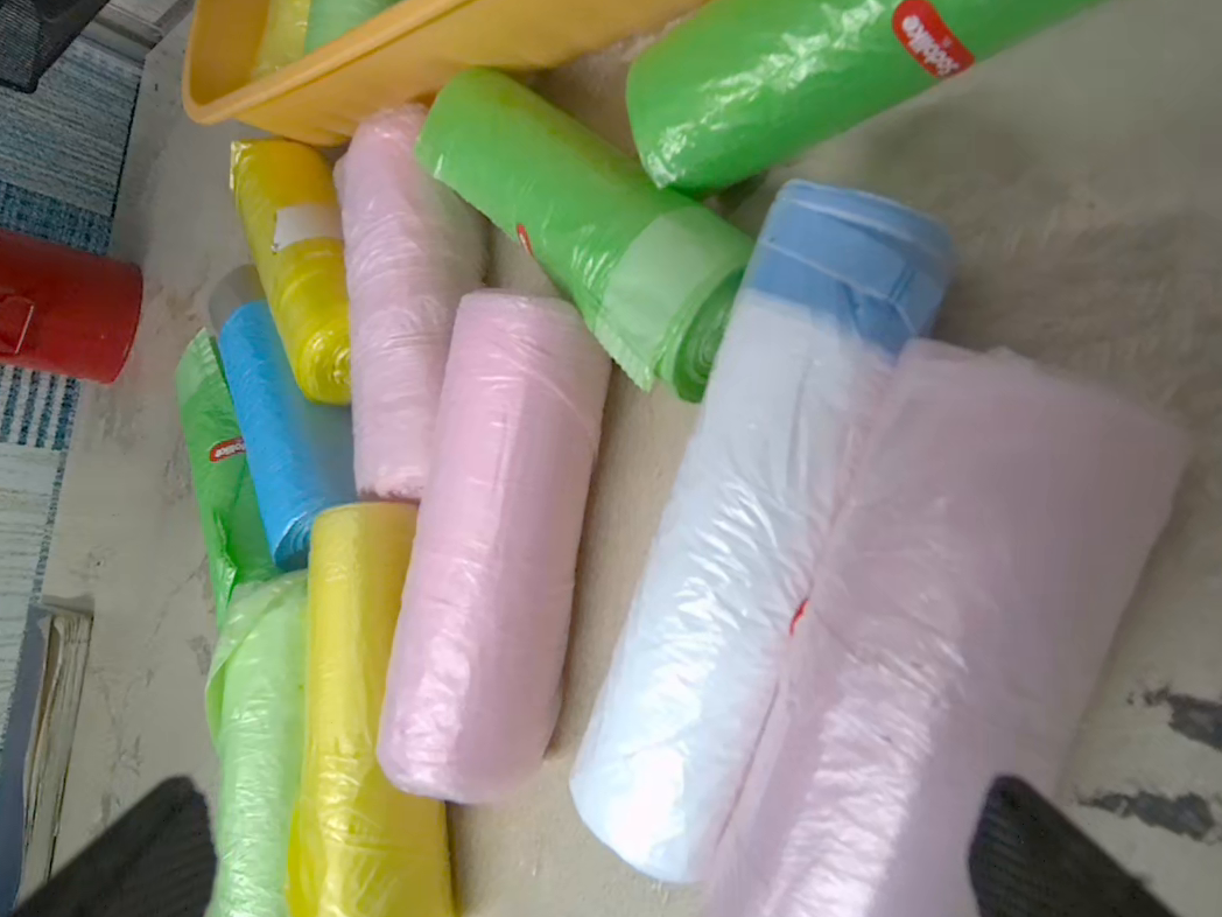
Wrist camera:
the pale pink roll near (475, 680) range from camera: 0.22 m.
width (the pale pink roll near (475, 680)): 0.05 m.
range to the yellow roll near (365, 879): 0.24 m.
